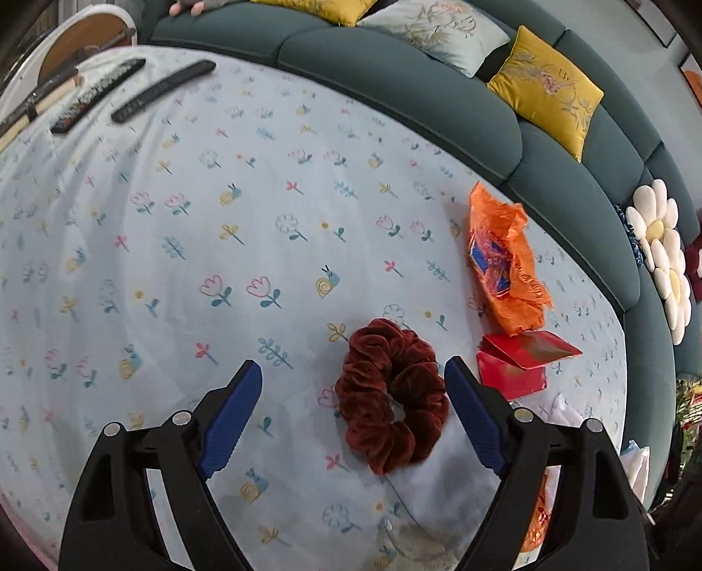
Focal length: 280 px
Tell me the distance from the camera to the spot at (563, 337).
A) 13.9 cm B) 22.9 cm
B) 22.9 cm
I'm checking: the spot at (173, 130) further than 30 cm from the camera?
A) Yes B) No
B) No
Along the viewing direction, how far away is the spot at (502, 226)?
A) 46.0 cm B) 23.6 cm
B) 23.6 cm
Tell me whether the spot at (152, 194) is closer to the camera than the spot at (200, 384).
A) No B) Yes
A) No
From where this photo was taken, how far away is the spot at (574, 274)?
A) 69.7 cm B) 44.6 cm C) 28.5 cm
C) 28.5 cm
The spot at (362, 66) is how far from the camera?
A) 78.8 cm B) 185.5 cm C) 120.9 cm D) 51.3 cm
D) 51.3 cm
